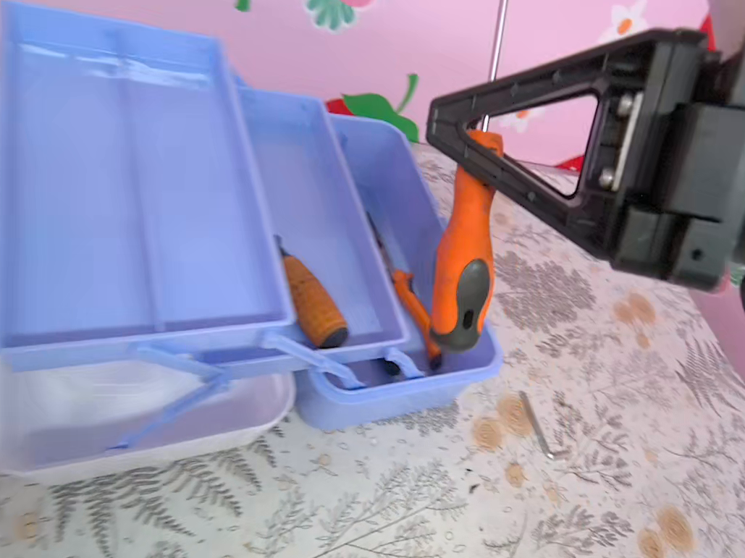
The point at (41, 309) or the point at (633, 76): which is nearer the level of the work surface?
the point at (41, 309)
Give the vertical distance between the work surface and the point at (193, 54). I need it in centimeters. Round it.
about 12 centimetres
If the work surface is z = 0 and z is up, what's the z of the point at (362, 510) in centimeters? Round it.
about 0 centimetres
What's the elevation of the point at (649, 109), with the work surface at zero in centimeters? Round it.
about 30 centimetres
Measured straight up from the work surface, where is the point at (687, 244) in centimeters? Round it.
about 28 centimetres
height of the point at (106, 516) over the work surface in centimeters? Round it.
about 0 centimetres
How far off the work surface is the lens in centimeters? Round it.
about 35 centimetres
